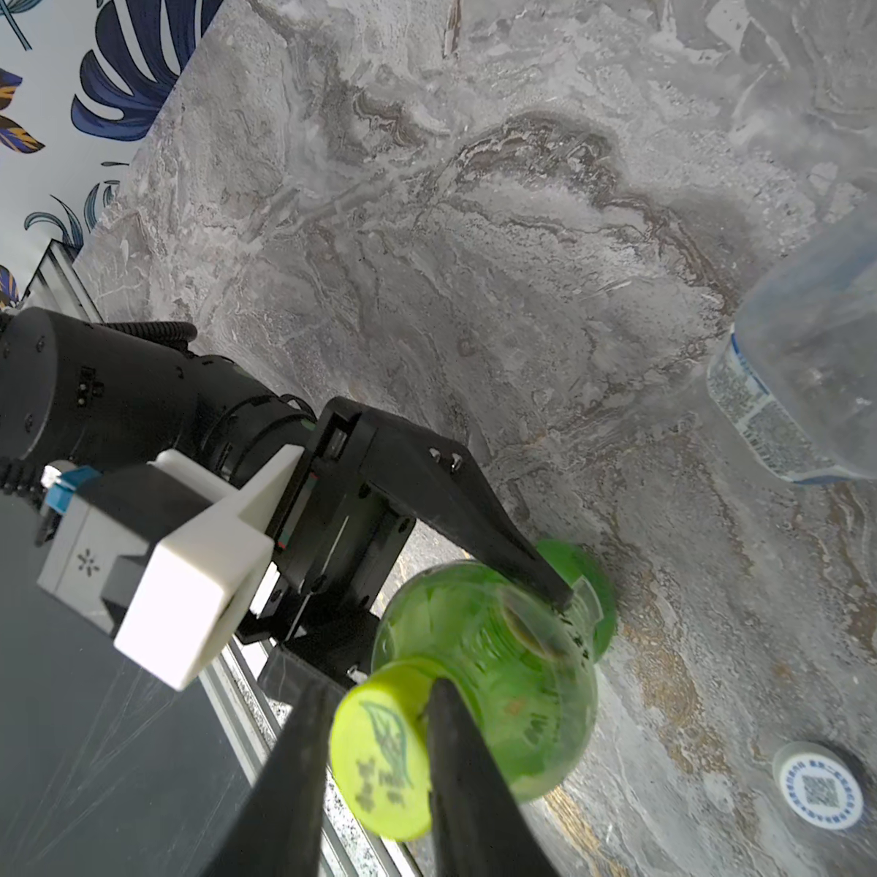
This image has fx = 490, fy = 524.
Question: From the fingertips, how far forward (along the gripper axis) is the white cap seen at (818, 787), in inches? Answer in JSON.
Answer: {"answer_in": 2.8}

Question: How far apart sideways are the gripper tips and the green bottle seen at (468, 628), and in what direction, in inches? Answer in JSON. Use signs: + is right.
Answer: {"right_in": 0.9}

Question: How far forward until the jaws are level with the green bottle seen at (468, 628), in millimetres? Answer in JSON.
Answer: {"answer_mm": 34}

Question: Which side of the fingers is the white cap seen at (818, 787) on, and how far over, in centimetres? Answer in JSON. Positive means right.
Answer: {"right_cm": 19.9}

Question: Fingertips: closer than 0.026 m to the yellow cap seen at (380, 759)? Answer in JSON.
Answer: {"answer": true}

